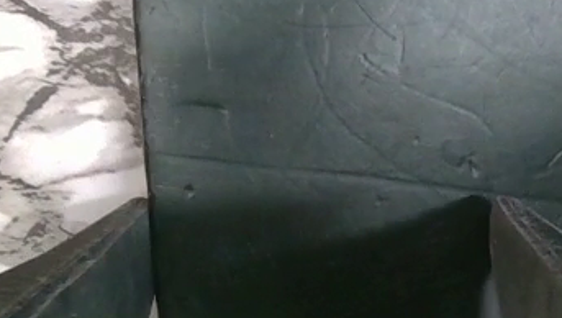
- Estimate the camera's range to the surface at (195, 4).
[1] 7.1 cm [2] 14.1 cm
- [2]
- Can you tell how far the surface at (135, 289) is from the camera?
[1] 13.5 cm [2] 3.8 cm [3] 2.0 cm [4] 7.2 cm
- [1]
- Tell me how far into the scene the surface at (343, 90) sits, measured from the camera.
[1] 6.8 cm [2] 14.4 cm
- [2]
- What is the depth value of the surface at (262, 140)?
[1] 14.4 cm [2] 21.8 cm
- [1]
